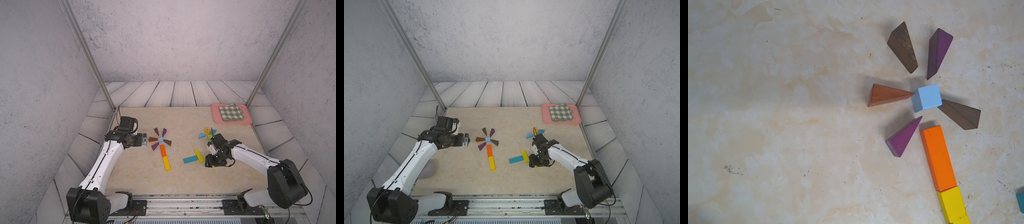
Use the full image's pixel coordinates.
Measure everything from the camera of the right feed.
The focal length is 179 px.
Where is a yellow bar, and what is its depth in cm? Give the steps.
Pixel: (952, 205)
Endpoints: (944, 217), (966, 211)
Size in pixels = sqrt((966 - 944)^2 + (217 - 211)^2) = 23 px
Real size: about 3.3 cm
Depth = focal length * real size / size in pixels = 179 * 3.3 / 23 = 25.7 cm
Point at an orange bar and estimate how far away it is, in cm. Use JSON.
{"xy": [938, 156], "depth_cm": 26.4}
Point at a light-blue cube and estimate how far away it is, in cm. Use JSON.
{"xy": [928, 97], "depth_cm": 25.0}
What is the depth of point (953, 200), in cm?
26.3
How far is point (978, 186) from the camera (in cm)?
28.1
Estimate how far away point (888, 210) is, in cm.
26.6
